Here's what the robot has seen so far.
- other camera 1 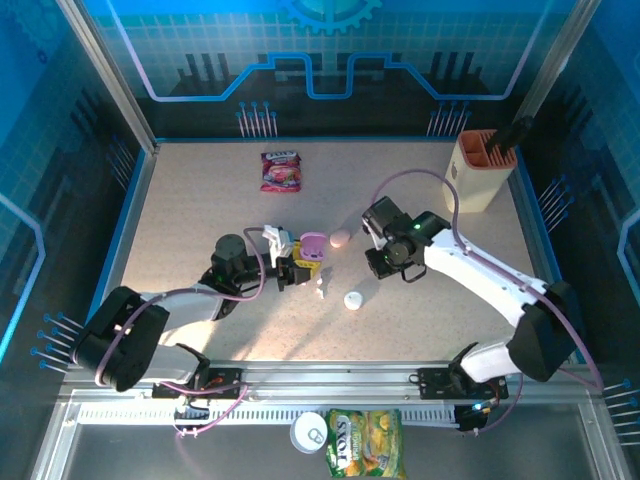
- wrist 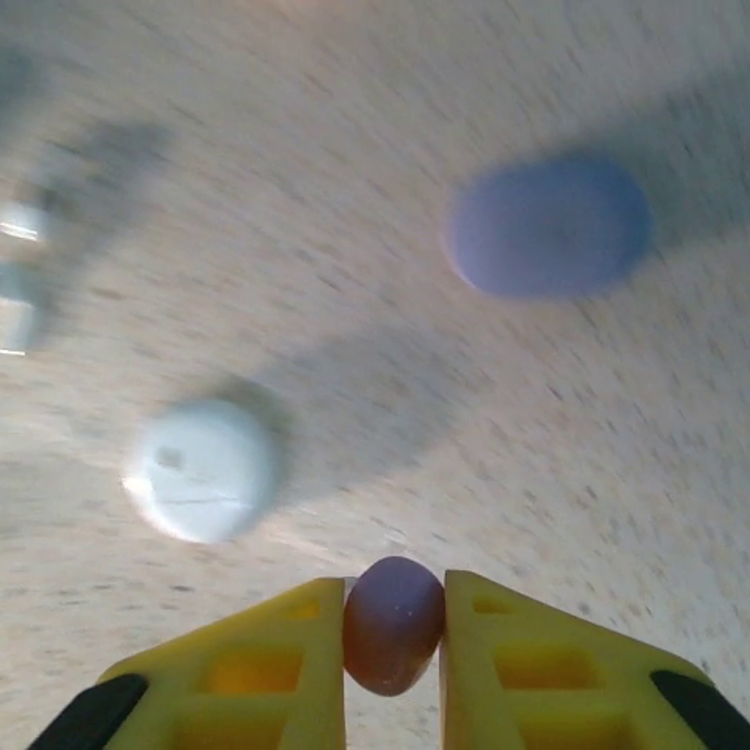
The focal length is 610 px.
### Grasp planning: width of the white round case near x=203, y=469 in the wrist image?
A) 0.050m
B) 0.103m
A)

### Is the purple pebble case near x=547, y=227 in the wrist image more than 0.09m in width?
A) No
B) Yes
A)

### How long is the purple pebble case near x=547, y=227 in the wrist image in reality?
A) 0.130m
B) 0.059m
B)

